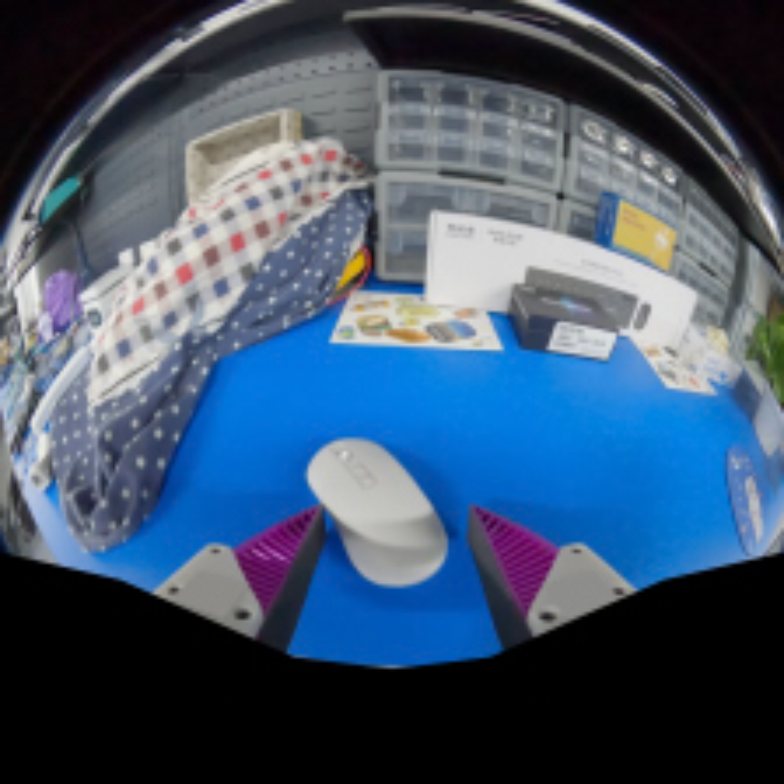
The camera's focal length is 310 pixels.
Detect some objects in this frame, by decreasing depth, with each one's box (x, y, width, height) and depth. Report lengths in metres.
1. illustrated paper card: [332, 290, 172, 60], 0.408 m
2. clear plastic drawer cabinet: [374, 172, 182, 112], 0.391 m
3. white cardboard box: [427, 210, 269, 140], 0.382 m
4. clear plastic drawer cabinet: [556, 200, 42, 42], 0.359 m
5. small black box: [508, 284, 108, 76], 0.330 m
6. checkered cloth: [88, 140, 280, 266], 0.261 m
7. white computer mouse: [308, 438, 140, 150], 0.164 m

